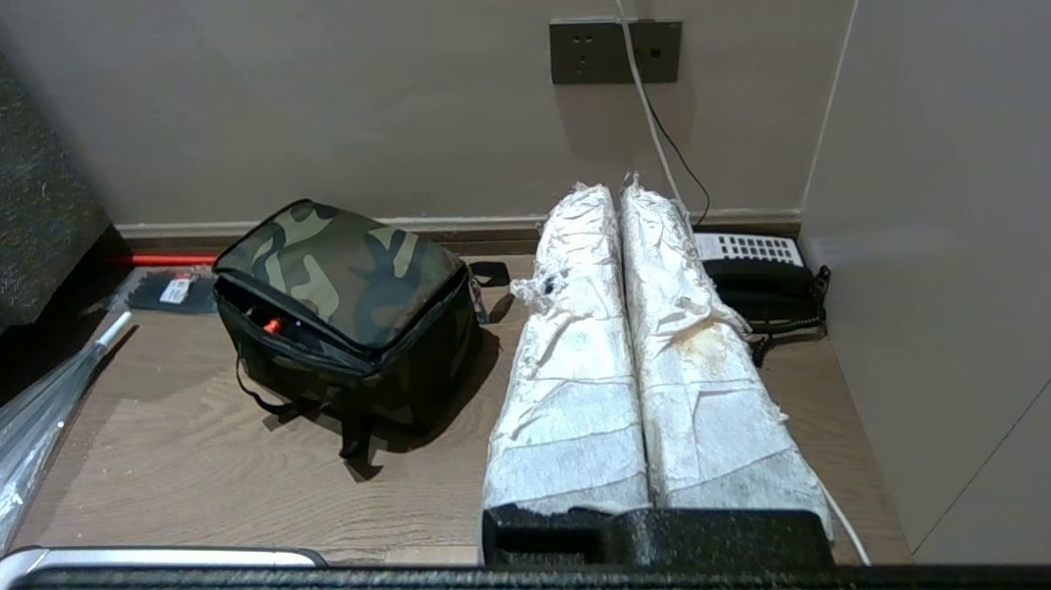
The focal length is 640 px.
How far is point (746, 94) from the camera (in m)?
0.90
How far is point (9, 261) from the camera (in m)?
0.84
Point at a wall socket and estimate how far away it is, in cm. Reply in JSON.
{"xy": [586, 40], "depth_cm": 83.5}
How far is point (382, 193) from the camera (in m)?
1.03
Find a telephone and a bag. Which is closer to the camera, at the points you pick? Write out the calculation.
Telephone: at (770, 289), depth ~ 93.9 cm
Bag: at (347, 313), depth ~ 77.9 cm
Compare the depths: 77.9 < 93.9
Answer: bag
